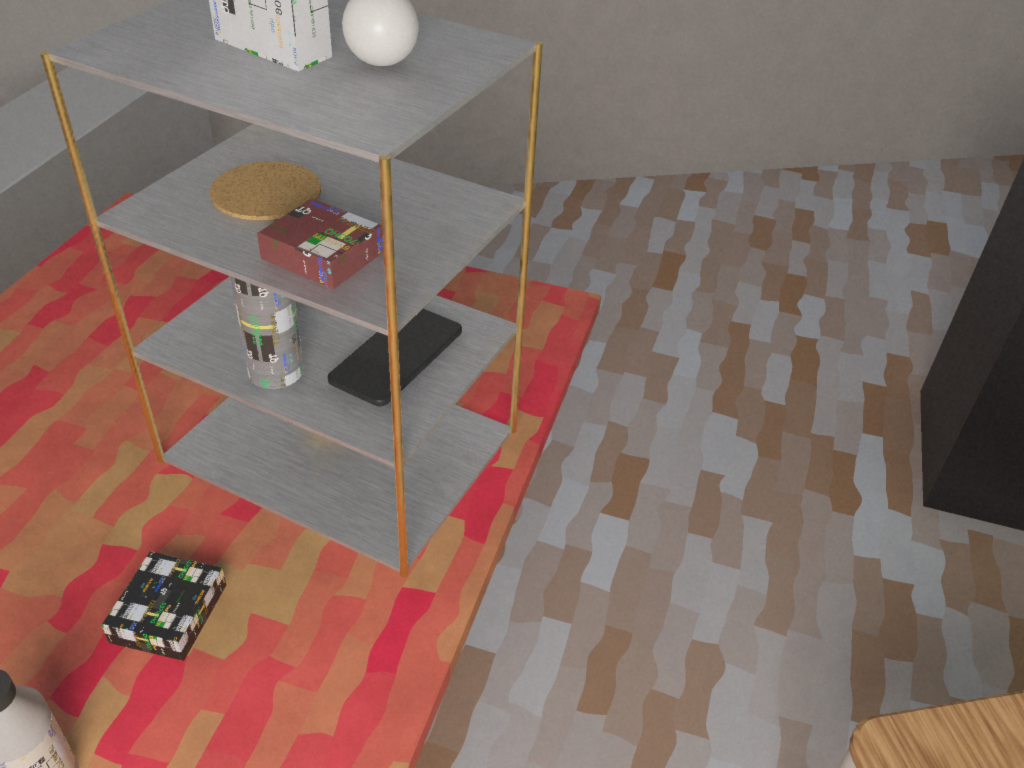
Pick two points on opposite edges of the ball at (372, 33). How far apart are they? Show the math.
Actual size ≈ 5.6 cm
Edge pixels: (343, 33), (417, 33)
Size in the image = 417 − 343 = 74 px
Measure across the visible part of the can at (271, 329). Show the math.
Actual size ≈ 5.1 cm
Edge pixels: (241, 335), (297, 324)
Size in the image = √((297 − 241)² + (335 − 324)²) = 57 px
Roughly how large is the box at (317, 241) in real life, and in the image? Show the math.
Actual size ≈ 8.9 cm
Edge pixels: (272, 223), (369, 262)
Size in the image = √((369 − 272)² + (262 − 223)²) = 105 px
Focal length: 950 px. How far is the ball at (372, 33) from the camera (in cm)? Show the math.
Depth = focal length × actual size / size in the image = 950 × 5.6 / 74 = 71.9 cm
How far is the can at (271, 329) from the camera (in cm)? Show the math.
Depth = focal length × actual size / size in the image = 950 × 5.1 / 57 = 85.0 cm
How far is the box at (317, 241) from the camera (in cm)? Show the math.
Depth = focal length × actual size / size in the image = 950 × 8.9 / 105 = 80.5 cm
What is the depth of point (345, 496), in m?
1.015
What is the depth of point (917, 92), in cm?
310.4
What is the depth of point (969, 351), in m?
1.995
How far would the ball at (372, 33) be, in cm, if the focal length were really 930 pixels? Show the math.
Depth = focal length × actual size / size in the image = 930 × 5.6 / 74 = 70.4 cm
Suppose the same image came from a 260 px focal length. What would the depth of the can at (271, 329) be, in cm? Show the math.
Depth = focal length × actual size / size in the image = 260 × 5.1 / 57 = 23.3 cm
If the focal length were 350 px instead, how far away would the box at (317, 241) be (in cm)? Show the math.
Depth = focal length × actual size / size in the image = 350 × 8.9 / 105 = 29.7 cm
